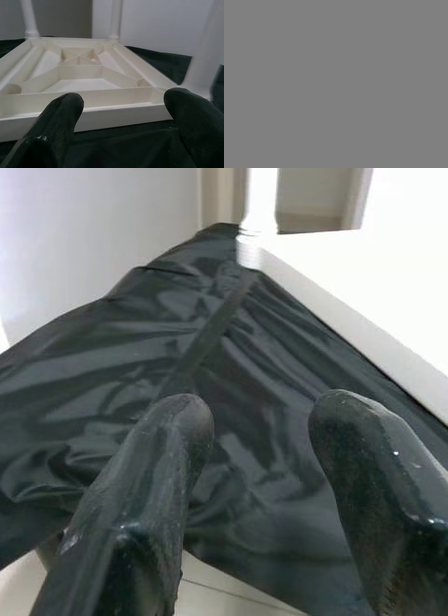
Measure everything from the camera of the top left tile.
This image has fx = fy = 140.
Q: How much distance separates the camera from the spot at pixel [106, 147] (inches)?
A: The spot at pixel [106, 147] sits about 6.8 in away.
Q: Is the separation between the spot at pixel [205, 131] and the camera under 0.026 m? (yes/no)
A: no
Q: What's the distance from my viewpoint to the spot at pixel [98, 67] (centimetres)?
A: Around 29.8 cm.
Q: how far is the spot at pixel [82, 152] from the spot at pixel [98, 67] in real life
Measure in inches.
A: About 6.9 in.
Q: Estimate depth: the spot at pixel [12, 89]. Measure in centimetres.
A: I'd say 19.5 cm.
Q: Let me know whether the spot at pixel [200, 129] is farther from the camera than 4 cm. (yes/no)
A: yes
